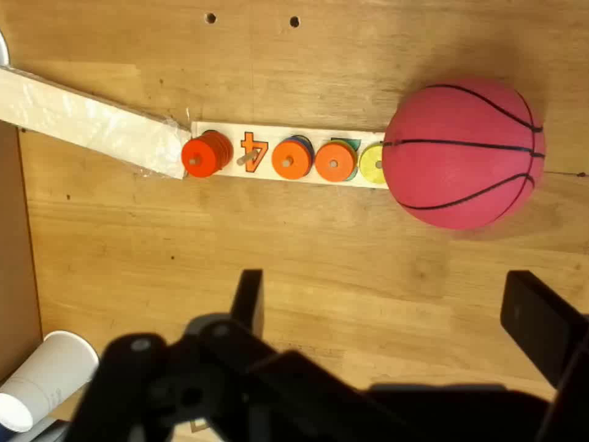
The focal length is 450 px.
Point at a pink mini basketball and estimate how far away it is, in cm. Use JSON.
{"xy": [462, 146], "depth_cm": 30.0}
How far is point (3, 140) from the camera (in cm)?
49.6
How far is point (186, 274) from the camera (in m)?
0.54
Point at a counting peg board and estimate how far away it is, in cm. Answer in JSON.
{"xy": [253, 137], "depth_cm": 43.9}
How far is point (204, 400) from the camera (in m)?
0.12
